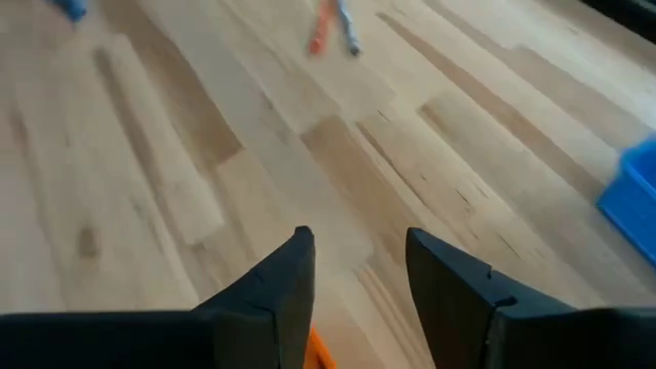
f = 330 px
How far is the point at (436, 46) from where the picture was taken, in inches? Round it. 12 inches.
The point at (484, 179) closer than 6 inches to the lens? No.
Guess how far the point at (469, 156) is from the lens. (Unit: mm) 254 millimeters.
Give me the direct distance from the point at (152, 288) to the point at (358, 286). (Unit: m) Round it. 0.16 meters.
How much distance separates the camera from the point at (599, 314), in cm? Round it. 4 centimeters.
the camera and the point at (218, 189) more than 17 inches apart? No.
